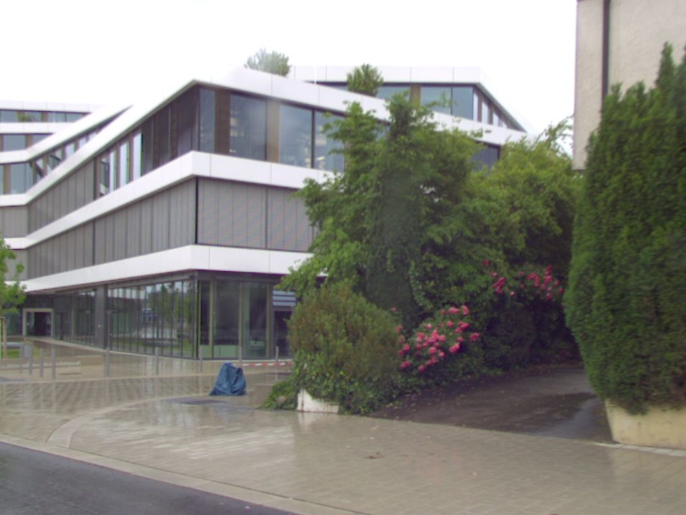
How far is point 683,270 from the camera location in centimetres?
721

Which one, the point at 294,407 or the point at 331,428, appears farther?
the point at 294,407

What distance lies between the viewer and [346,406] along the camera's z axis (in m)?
11.0

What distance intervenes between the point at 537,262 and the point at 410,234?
4.84 m

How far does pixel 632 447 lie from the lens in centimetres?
792

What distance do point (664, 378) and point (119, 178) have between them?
40962 mm

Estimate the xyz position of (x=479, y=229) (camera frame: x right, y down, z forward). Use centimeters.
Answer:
(278, -53, 1443)

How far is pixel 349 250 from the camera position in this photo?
13.4 metres

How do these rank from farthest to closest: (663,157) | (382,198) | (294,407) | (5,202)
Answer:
(5,202) > (382,198) > (294,407) > (663,157)

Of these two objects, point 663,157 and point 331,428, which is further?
point 331,428

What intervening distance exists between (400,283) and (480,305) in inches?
77.0

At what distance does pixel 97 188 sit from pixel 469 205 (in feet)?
130

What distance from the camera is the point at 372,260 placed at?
12.9 metres

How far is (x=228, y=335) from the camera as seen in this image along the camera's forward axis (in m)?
50.7

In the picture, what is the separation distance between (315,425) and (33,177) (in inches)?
2601

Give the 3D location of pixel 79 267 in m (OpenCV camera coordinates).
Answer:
(-19.32, 0.76, 51.43)

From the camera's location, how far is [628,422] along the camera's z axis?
8.09 metres

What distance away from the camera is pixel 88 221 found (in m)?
48.1

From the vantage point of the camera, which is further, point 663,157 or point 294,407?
point 294,407

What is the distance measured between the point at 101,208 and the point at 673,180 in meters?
42.6

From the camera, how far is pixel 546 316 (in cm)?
1622

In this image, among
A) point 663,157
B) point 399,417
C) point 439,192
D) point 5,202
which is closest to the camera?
point 663,157

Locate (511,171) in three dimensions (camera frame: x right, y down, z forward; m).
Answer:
(4.14, -2.04, 17.53)
